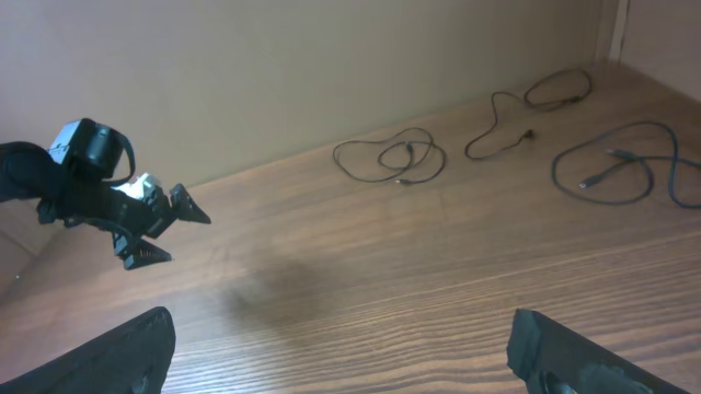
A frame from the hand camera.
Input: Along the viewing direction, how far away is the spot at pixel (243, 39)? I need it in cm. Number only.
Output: 78.1
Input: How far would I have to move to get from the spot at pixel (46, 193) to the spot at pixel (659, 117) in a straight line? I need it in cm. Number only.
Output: 95.1
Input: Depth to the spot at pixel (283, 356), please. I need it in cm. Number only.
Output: 51.6
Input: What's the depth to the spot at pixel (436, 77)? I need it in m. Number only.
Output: 0.854
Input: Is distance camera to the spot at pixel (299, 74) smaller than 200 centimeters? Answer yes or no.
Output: Yes.
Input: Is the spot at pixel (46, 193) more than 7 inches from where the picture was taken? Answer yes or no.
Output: Yes.
